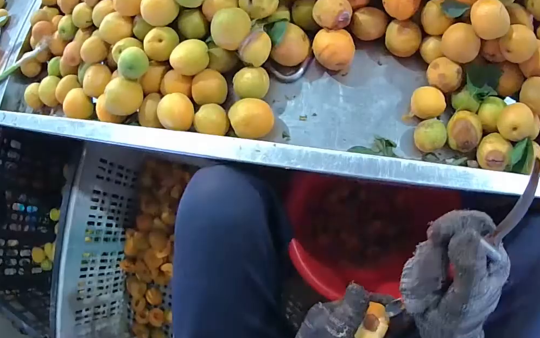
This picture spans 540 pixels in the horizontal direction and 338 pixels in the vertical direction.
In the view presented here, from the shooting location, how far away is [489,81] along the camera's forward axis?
0.355 meters

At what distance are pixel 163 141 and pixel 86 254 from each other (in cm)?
46.0

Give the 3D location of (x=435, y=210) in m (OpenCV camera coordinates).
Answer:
(0.380, 0.100, 0.704)

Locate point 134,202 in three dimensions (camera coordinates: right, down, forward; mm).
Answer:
(-362, 91, 842)

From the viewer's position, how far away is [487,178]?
0.315 m

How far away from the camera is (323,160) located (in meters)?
0.347

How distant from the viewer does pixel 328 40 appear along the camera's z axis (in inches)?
15.00

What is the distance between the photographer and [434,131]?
351mm

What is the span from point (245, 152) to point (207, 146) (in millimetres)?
47

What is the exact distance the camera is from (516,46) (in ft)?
0.946

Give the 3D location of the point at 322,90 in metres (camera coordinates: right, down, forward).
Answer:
(0.067, -0.101, 0.419)

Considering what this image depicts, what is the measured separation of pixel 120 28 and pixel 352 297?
441mm

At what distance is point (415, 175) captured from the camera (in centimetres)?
32.7

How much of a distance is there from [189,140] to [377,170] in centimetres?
21.3

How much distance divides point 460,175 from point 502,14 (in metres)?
0.190

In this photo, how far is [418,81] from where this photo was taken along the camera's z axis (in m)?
0.405

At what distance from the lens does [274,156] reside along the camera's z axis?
0.355 m

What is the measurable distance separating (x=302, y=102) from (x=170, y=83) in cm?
17.1
